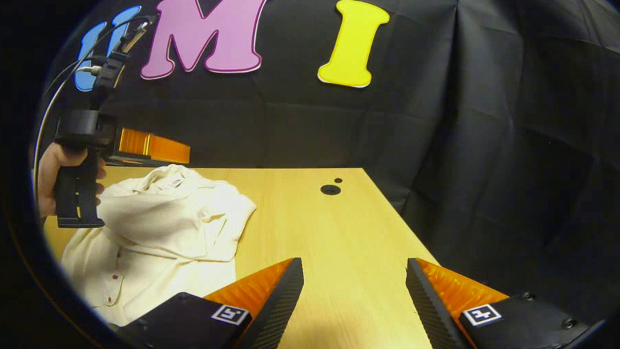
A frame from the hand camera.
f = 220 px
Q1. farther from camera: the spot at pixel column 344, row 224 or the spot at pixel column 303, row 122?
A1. the spot at pixel column 303, row 122

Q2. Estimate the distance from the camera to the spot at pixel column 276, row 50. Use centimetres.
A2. 48 centimetres

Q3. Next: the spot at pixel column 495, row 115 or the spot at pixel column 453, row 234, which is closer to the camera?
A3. the spot at pixel column 495, row 115

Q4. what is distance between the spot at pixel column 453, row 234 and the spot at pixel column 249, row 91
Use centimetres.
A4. 85 centimetres

